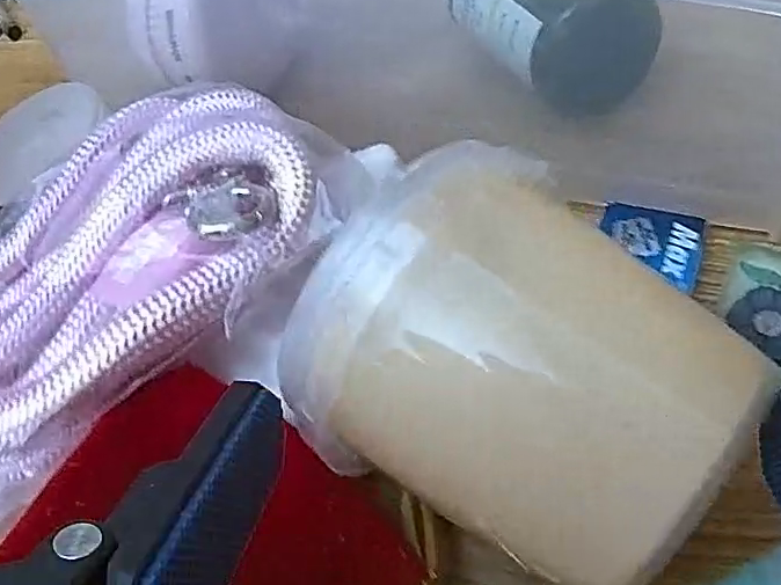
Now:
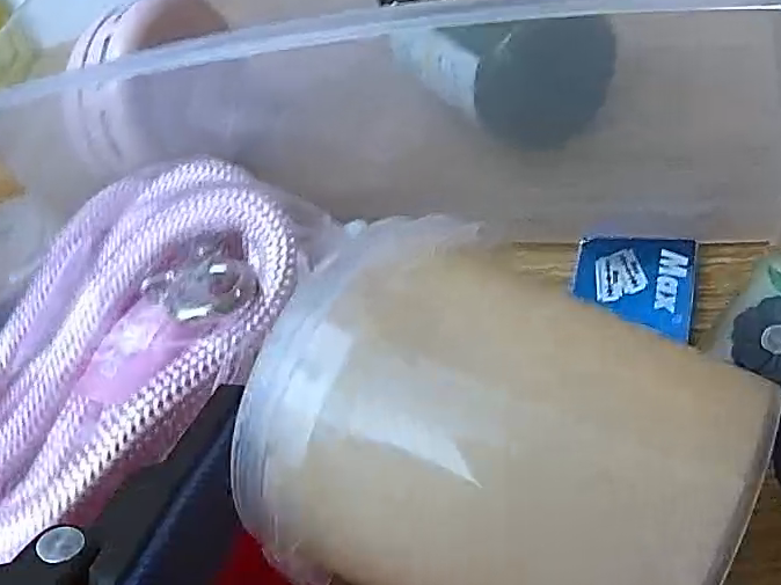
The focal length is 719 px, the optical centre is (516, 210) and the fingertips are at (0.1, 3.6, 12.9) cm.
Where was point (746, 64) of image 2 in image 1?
[776, 69]
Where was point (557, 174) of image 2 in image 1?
[587, 140]
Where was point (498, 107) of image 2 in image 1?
[551, 66]
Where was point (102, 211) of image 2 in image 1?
[131, 122]
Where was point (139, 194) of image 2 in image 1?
[169, 111]
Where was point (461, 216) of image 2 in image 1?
[530, 153]
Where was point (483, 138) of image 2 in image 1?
[527, 94]
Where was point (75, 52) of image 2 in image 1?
out of view
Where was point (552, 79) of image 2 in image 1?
[602, 49]
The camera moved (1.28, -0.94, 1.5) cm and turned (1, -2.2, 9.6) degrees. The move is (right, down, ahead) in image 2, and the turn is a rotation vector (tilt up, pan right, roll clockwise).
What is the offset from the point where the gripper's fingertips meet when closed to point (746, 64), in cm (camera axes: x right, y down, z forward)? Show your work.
In image 1: (776, 69)
Lens distortion: too large to triangulate
Depth ~ 11.2 cm
Right of the camera ~ 3.8 cm
Down from the camera ~ -2.4 cm
From the fingertips = (right, down, depth) - fingertips = (3.8, -2.4, 11.2) - (0.1, 3.6, 12.9) = (3.7, -6.0, -1.7) cm
Between the fingers? no
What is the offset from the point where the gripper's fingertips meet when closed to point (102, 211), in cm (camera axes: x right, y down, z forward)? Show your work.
In image 1: (131, 122)
Lens distortion: too large to triangulate
Depth ~ 15.6 cm
Right of the camera ~ -10.2 cm
Down from the camera ~ 0.0 cm
From the fingertips = (right, down, depth) - fingertips = (-10.2, 0.0, 15.6) - (0.1, 3.6, 12.9) = (-10.3, -3.6, 2.7) cm
Between the fingers? no
